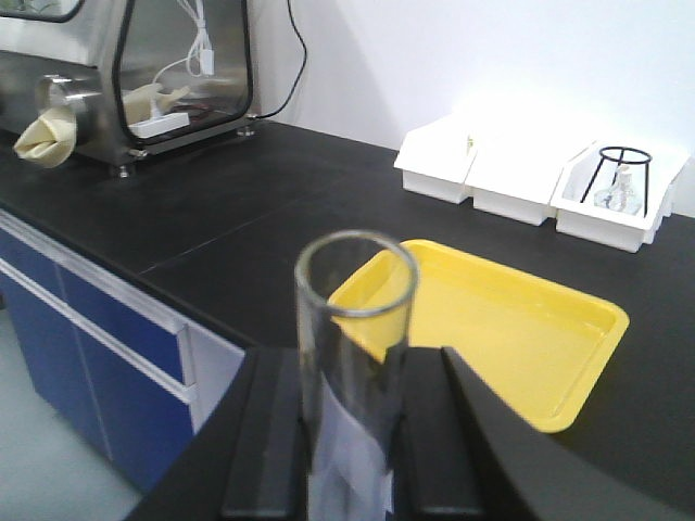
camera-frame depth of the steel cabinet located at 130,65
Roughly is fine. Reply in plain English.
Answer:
The distance from the camera to the steel cabinet located at 130,65 is 114 cm.
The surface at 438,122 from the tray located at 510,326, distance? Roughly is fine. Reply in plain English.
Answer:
Between the surface at 438,122 and the tray located at 510,326, the distance is 59 cm.
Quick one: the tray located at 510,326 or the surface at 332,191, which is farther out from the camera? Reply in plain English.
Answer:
Between the tray located at 510,326 and the surface at 332,191, the one that lies farther from the camera is the surface at 332,191.
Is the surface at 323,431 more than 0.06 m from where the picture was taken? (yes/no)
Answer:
yes
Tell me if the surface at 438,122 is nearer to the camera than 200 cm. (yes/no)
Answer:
yes
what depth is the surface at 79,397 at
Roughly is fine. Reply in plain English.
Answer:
From the viewpoint of this photo, the surface at 79,397 is 130 cm away.
